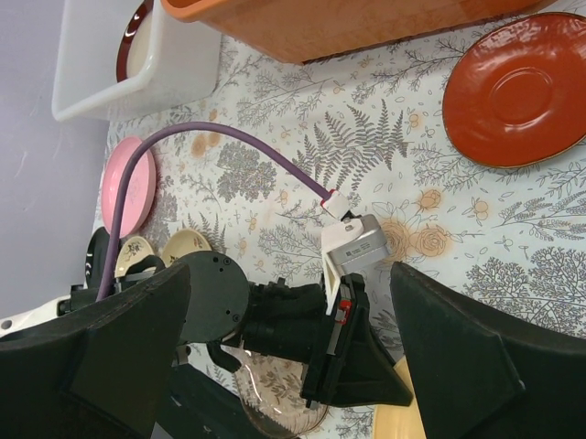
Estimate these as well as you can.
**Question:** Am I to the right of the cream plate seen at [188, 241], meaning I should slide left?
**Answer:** Yep.

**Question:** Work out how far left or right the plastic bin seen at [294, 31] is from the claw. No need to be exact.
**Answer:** From here, 1mm to the right.

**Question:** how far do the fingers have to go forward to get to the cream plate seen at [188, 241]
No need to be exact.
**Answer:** I'd say 259mm.

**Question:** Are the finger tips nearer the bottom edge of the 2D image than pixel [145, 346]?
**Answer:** Nope.

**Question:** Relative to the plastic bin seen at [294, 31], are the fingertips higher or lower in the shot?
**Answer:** The fingertips are lower in the shot.

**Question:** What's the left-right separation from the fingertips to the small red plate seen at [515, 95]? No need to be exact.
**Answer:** Roughly 180mm to the right.

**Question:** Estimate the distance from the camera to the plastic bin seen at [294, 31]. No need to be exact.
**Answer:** Looks like 351mm.

